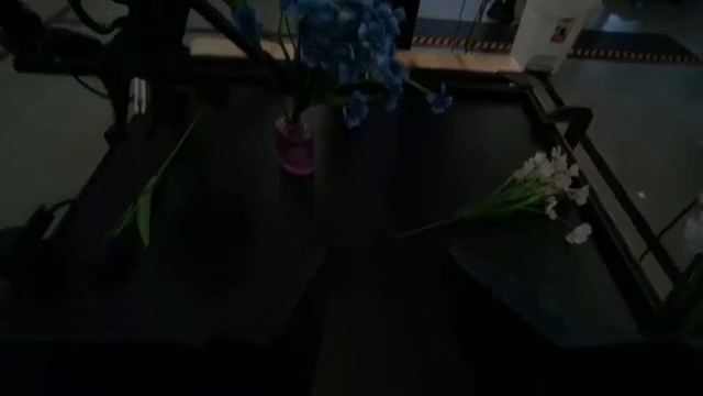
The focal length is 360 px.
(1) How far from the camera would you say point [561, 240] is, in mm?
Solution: Its depth is about 496 mm.
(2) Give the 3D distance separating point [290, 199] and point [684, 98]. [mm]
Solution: It's about 3243 mm.
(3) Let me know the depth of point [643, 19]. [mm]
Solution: It's about 3494 mm away.
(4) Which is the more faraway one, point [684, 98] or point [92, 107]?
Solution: The more distant is point [684, 98].
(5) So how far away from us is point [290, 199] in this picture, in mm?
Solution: Depth: 513 mm.
